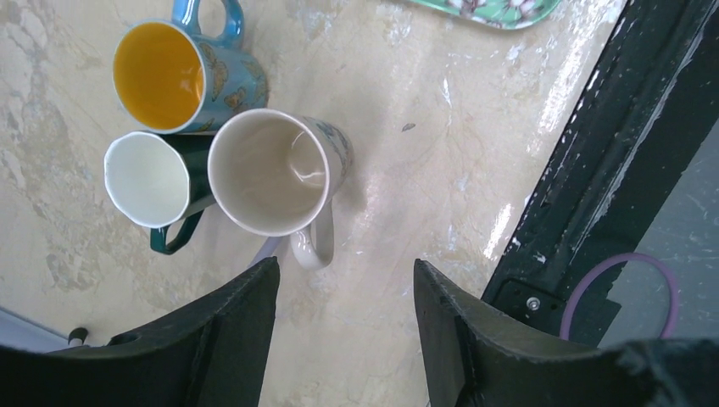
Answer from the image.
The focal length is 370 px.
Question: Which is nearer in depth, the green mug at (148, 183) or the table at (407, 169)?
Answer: Looks like the green mug.

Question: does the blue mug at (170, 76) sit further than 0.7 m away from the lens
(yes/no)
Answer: no

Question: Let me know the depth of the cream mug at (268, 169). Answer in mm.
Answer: It's about 333 mm away.

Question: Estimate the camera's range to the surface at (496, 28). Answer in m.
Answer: 0.337 m from the camera.

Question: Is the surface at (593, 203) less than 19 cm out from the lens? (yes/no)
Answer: no

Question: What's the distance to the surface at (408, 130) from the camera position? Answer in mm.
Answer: 372 mm from the camera.

